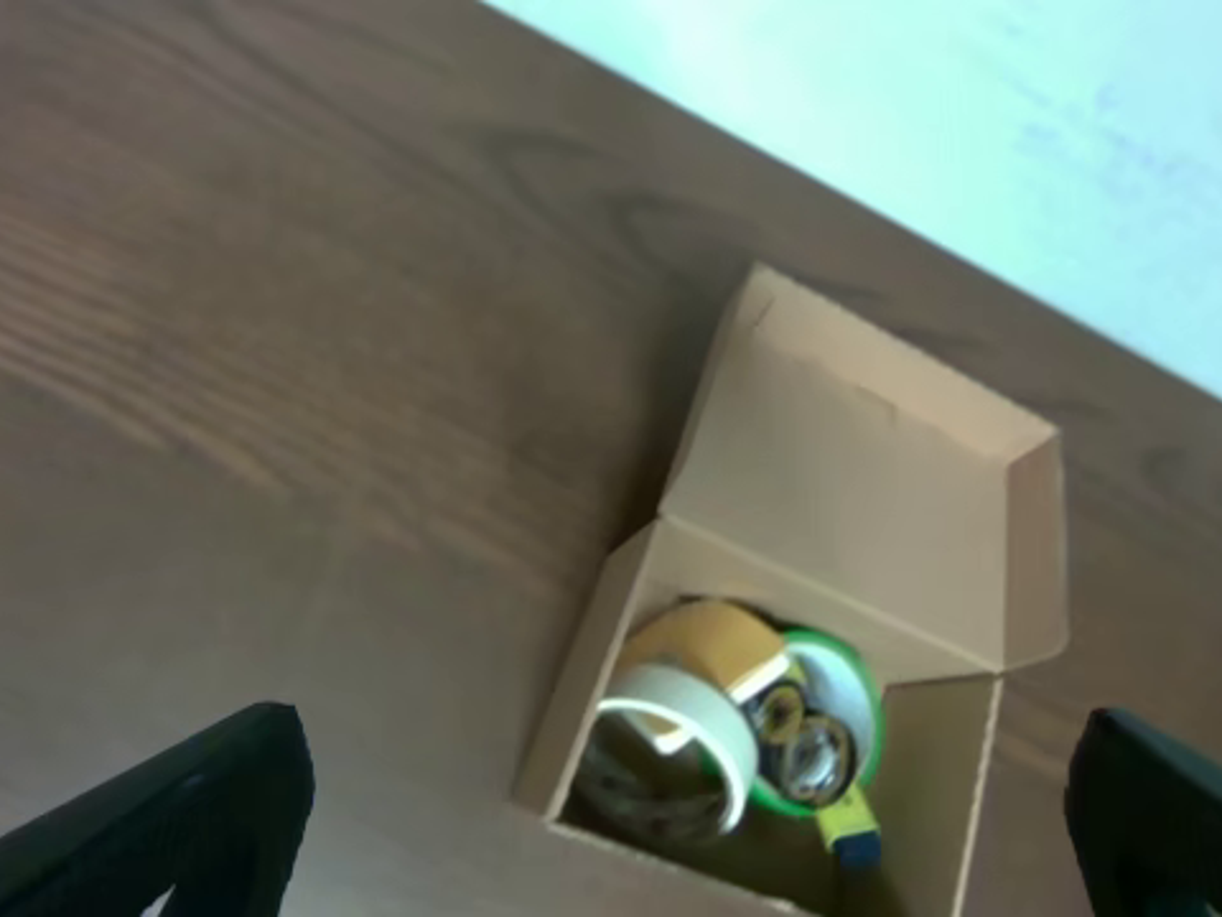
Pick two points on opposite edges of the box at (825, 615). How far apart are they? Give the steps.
True span: about 19.7 cm
Opposite edges: (634, 538), (1000, 686)
Span in the image = sqrt((1000 - 634)^2 + (686 - 538)^2) = 395 px
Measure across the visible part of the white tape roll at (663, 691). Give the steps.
True span: about 7.2 cm
Opposite edges: (629, 671), (747, 786)
Span in the image = sqrt((747 - 629)^2 + (786 - 671)^2) = 165 px
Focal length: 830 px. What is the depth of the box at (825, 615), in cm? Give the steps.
Distance from the camera = focal length * true span / span in the image = 830 * 19.7 / 395 = 41.4 cm
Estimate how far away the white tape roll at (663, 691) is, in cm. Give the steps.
Distance from the camera = focal length * true span / span in the image = 830 * 7.2 / 165 = 36.2 cm
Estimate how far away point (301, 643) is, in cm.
39.5
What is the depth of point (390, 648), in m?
0.41
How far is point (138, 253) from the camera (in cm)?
42.1
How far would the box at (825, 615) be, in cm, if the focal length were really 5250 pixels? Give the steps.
Distance from the camera = focal length * true span / span in the image = 5250 * 19.7 / 395 = 261.8 cm
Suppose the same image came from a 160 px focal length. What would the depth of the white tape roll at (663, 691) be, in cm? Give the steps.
Distance from the camera = focal length * true span / span in the image = 160 * 7.2 / 165 = 7.0 cm
